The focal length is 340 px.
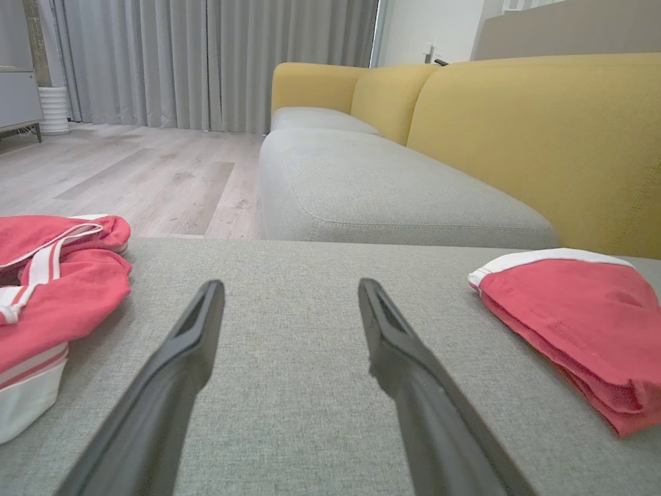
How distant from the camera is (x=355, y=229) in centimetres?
62.3

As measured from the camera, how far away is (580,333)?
243mm

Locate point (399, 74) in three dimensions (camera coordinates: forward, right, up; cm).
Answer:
(181.9, 35.2, 89.8)

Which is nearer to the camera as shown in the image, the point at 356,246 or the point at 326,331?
the point at 326,331

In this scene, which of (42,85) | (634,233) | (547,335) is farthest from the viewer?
(42,85)

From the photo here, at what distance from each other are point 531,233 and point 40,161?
2.452m

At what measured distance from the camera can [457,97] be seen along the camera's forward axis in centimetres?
127.0

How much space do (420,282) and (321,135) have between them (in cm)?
105.5

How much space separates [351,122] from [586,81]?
53.27 inches

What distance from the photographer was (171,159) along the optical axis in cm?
216.0

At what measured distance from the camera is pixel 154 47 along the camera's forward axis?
2992 millimetres

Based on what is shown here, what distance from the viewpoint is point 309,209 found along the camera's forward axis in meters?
0.649

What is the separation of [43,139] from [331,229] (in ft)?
9.457

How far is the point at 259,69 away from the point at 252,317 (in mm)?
3535

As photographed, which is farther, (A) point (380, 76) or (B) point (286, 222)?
(A) point (380, 76)

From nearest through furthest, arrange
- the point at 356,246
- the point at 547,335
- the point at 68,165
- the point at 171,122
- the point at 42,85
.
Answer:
the point at 547,335, the point at 356,246, the point at 68,165, the point at 42,85, the point at 171,122

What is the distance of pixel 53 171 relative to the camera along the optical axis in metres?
1.686

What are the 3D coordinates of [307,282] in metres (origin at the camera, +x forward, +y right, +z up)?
(0.315, -0.022, -0.033)

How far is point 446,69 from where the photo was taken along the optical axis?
4.705 feet

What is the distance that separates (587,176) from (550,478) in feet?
2.460

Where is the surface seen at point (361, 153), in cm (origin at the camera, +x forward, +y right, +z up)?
(103.6, 9.0, 28.2)

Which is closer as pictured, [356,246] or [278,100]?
[356,246]

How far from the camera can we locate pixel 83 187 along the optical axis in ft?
4.993
